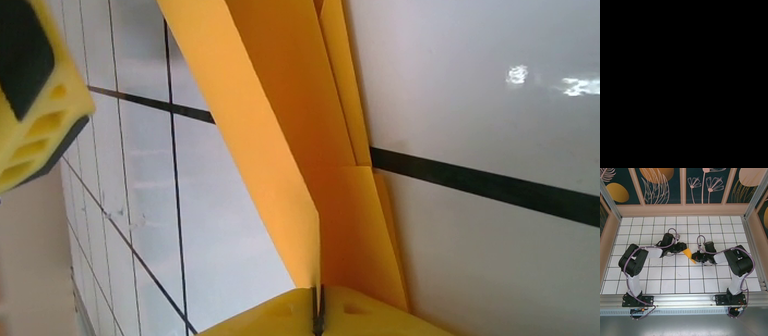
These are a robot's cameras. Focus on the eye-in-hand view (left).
In the wrist camera image, what side-to-side and up-down translation aligns the tool tip with the paper at [280, 106]?
8 millimetres left; 43 millimetres up
Please estimate how far the paper at [280, 106] lies ahead of the gripper tips along its pointing axis.
approximately 12 millimetres
